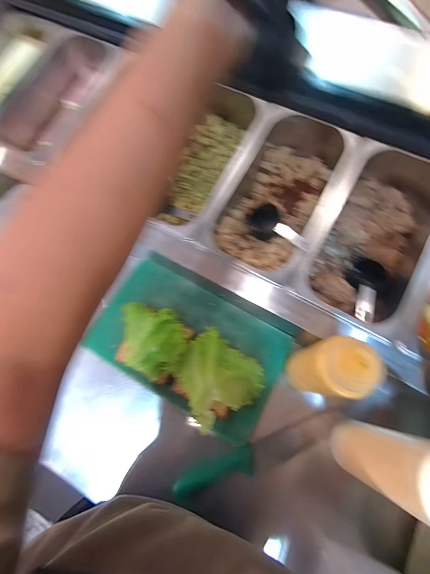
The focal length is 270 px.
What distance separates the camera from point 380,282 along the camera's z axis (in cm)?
47.4

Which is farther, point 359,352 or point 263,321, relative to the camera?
point 263,321

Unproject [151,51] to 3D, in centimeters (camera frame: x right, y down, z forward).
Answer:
(-3.1, -11.4, 13.3)

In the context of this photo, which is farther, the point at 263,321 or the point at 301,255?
the point at 263,321

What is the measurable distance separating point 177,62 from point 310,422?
495 millimetres

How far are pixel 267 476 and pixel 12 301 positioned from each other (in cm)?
46.6

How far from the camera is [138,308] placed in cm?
47.3

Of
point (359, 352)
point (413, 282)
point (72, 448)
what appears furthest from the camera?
point (72, 448)

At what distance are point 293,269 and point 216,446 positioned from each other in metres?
0.316

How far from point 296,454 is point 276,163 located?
525 mm

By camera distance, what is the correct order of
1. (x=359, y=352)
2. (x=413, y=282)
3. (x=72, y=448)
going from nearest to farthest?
1. (x=359, y=352)
2. (x=413, y=282)
3. (x=72, y=448)

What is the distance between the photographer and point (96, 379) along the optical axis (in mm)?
490

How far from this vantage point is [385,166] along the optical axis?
51.7cm

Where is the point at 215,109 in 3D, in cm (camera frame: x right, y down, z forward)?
(0.0, -37.3, 57.7)

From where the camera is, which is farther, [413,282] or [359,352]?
[413,282]

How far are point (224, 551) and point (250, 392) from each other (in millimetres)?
242

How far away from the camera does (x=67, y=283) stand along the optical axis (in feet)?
0.459

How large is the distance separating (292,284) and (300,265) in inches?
1.37

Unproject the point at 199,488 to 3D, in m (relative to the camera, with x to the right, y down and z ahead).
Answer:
(-0.025, 0.316, 0.431)

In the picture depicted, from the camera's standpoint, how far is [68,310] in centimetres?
14.5

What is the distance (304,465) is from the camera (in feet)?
1.433

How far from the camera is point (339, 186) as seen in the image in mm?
448

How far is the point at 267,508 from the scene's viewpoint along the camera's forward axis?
424 millimetres
